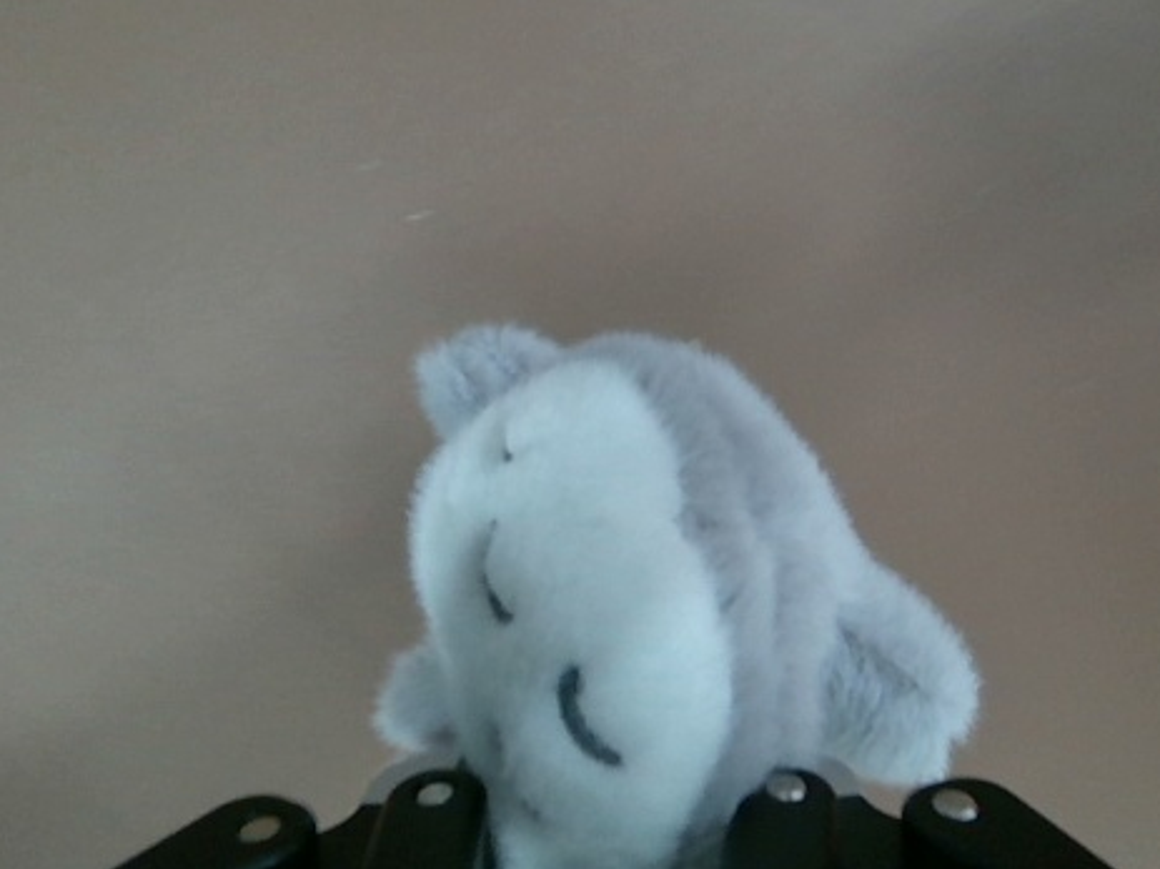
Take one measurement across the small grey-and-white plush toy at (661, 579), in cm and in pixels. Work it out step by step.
Actual size ≈ 6.9 cm
Endpoints: (411, 748), (822, 471)
Size in pixels = √((822 − 411)² + (748 − 471)²) = 496 px
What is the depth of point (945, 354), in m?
0.355
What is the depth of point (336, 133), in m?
0.343
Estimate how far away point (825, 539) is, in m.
0.138
